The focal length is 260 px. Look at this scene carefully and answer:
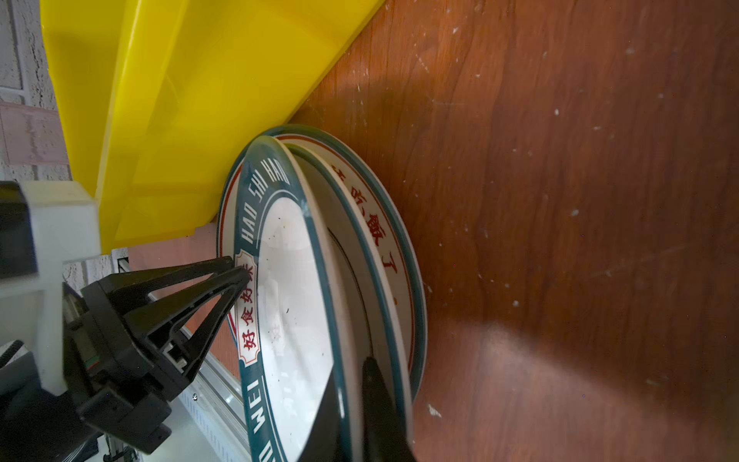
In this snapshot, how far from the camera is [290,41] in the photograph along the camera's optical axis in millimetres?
128

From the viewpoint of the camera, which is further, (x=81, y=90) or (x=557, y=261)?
(x=81, y=90)

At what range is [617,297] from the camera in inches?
3.70

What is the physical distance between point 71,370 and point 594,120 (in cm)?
27.9

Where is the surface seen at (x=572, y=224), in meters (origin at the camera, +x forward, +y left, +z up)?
(0.100, -0.084, 0.000)

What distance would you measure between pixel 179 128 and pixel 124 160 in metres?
0.03

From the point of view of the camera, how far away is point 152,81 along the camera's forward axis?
10.8 cm

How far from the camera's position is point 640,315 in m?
0.09

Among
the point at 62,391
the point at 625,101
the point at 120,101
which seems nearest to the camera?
the point at 625,101

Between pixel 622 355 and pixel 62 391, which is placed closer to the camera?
pixel 622 355

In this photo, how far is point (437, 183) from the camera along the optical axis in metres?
0.13

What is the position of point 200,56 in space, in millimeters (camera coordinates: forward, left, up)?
(112, 67, 69)

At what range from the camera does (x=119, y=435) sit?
15.3 cm

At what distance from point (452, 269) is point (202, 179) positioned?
18.8cm

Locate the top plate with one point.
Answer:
(288, 256)

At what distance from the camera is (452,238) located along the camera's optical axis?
0.13 metres

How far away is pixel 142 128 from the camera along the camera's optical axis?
126 millimetres

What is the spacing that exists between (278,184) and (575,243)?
0.449ft
